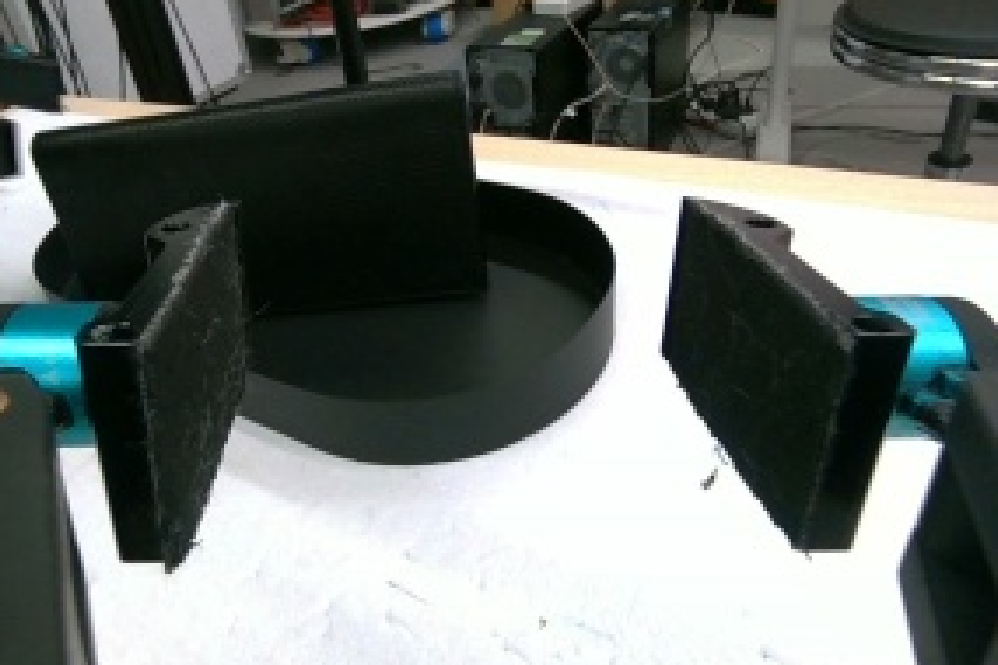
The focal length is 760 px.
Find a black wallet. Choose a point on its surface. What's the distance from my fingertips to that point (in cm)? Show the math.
Where the fingertips would meet: at (459, 340), depth ~ 11.2 cm
Black wallet: at (341, 166), depth ~ 31.4 cm
Forward = object depth - fingertip depth = 31.4 - 11.2 = 20.2 cm
Right of the fingertips ~ -3.2 cm
Down from the fingertips ~ -6.0 cm
Distance = sqrt(forward**2 + right**2 + down**2) = sqrt(20.2**2 + (-3.2)**2 + (-6.0)**2) = 21.3 cm
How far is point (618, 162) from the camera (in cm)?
46.4
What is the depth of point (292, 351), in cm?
32.8
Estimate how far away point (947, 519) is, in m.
0.07
